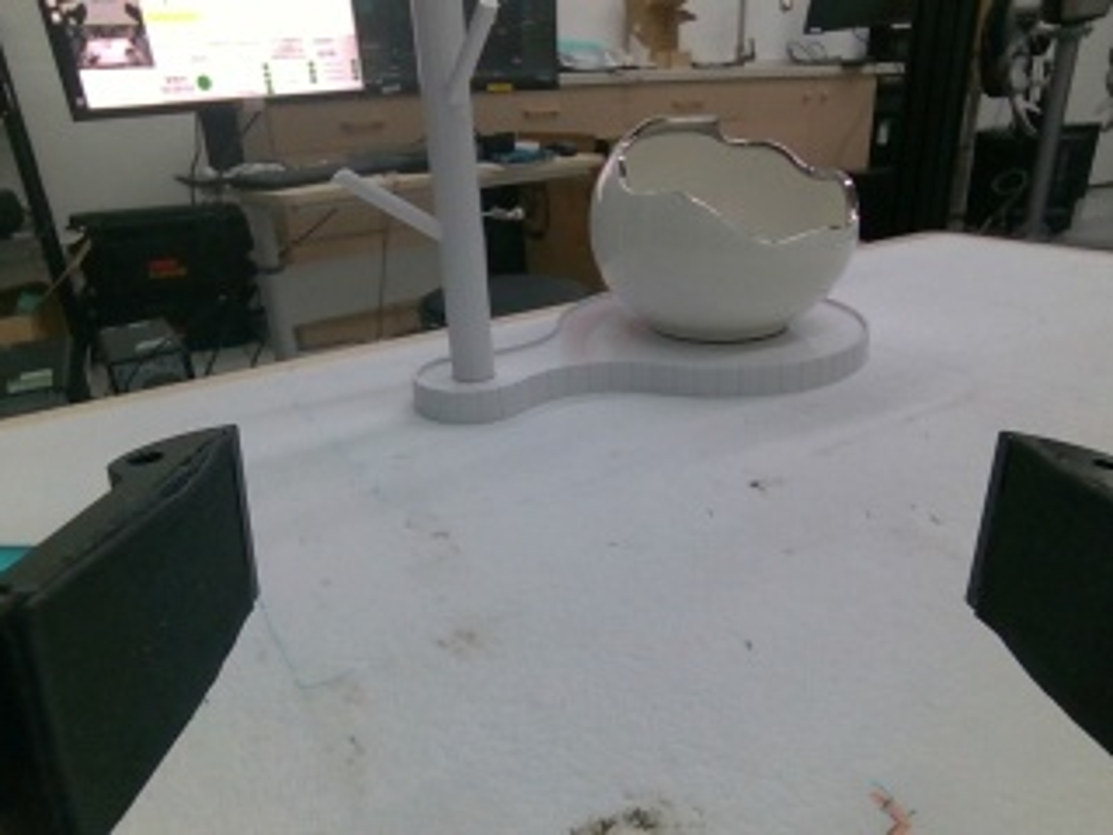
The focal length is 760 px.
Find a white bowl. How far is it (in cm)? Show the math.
Position in the image: (718, 269)
Endpoints: (596, 188), (831, 284)
Size in the image = √((831 − 596)² + (284 − 188)²) = 254 px
Physical size ≈ 12.3 cm
Depth = focal length × physical size ÷ size in the image = 760 × 12.3 ÷ 254 = 36.8 cm
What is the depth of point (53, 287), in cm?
220.0
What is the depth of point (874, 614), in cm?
20.7
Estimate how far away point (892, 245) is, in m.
0.65
